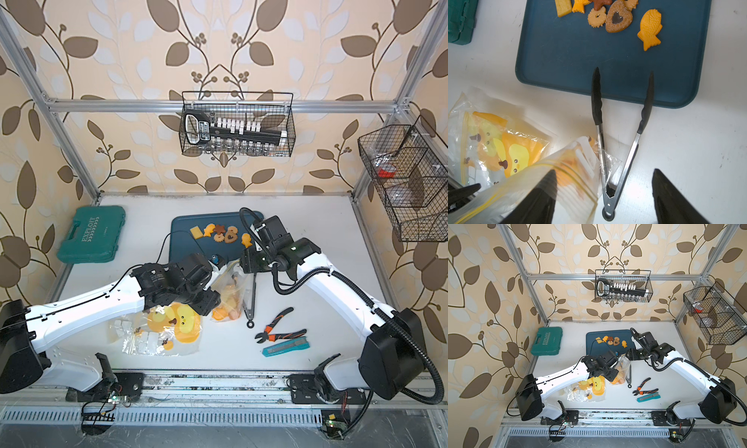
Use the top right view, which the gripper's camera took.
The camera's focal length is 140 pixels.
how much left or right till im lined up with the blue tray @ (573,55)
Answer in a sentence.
Compared with the fingertips, the blue tray @ (573,55) sits off to the side by 6.2 cm left.

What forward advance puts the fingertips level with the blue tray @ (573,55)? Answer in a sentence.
Along where the gripper points, the separation between its tips and the blue tray @ (573,55) is 23.2 cm.

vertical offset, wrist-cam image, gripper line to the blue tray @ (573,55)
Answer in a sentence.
In end-effector coordinates, the vertical delta from the gripper's pointing axis to the blue tray @ (573,55) is 4.0 cm up.

